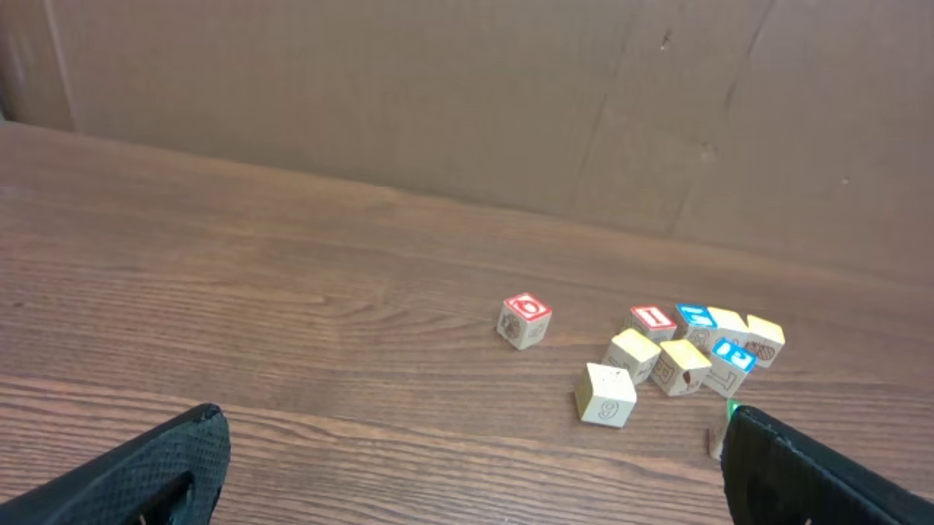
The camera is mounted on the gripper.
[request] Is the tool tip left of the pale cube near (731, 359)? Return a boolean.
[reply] True
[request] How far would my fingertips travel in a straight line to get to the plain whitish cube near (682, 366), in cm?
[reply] 30.8
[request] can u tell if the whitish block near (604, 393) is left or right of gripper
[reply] right
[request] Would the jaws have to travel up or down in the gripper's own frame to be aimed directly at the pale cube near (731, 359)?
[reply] down
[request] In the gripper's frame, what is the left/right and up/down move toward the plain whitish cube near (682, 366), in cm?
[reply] 16.1 to the right, then 15.3 down
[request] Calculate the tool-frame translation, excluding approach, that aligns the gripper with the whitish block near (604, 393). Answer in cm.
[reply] 9.1 to the right, then 14.3 down
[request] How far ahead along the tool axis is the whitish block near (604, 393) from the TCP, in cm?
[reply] 17.4
